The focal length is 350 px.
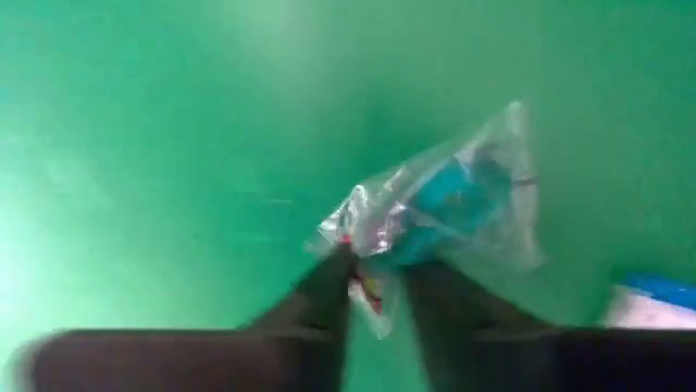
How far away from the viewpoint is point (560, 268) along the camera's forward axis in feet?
0.40

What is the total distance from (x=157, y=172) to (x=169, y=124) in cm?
1.6

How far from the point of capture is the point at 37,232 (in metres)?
0.12

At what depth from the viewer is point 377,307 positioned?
0.342ft

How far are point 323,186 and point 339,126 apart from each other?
2.0 centimetres

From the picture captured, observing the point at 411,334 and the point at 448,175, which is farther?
the point at 411,334

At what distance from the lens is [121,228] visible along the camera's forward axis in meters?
0.12

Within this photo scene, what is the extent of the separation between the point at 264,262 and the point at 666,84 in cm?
14.1

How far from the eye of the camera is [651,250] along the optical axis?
4.76 inches

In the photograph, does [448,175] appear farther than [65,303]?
No

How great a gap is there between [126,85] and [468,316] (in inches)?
4.53

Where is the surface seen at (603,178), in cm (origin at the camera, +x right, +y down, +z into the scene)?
(8.4, -0.7, 11.6)

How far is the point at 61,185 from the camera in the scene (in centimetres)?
11.3

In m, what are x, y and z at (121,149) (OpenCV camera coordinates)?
(-0.073, -0.016, 0.111)

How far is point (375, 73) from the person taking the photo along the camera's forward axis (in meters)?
0.11

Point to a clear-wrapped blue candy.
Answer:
(451,201)

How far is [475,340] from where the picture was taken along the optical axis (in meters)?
0.06

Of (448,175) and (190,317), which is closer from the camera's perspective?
(448,175)
